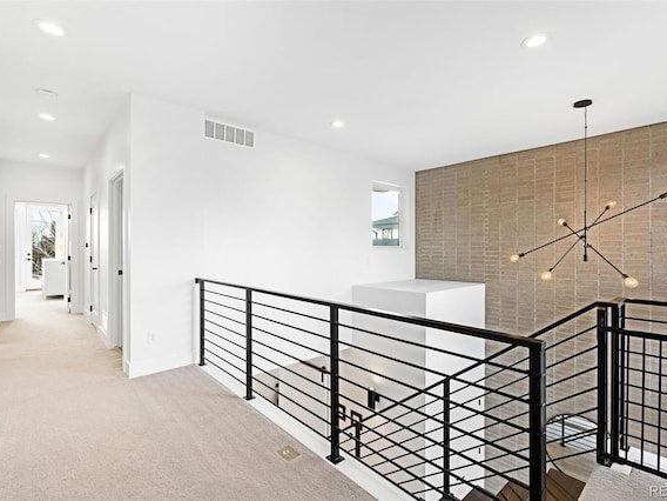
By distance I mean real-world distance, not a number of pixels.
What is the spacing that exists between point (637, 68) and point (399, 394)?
4.68 meters

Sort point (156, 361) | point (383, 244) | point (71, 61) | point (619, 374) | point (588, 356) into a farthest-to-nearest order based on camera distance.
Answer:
point (383, 244) → point (588, 356) → point (156, 361) → point (71, 61) → point (619, 374)

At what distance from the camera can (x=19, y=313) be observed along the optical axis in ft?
22.2

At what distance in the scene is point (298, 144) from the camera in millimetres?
4983

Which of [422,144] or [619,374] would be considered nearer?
[619,374]

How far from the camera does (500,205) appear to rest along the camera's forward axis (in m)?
5.59

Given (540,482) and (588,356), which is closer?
(540,482)

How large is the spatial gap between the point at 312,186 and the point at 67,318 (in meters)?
4.76

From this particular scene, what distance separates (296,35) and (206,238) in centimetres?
236

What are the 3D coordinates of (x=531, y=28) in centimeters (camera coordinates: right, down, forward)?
(130, -145, 237)

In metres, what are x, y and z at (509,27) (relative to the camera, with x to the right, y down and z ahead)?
(1.14, -1.45, 2.36)

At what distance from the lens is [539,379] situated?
1.36 metres

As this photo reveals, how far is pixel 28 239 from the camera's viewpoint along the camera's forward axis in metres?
9.65

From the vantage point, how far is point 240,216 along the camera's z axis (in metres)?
4.39

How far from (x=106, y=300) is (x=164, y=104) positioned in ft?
8.61

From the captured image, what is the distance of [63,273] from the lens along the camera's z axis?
8647 millimetres

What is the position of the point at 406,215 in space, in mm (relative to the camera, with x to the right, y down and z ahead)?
(1346, -633, 6683)

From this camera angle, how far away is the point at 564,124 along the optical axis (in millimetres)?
4185

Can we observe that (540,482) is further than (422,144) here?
No

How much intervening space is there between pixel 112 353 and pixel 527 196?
5787mm

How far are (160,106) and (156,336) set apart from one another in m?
2.21

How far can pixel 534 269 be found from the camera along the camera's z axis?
17.2 ft

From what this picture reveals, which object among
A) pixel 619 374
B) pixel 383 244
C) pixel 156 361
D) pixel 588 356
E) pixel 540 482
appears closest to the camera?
pixel 540 482
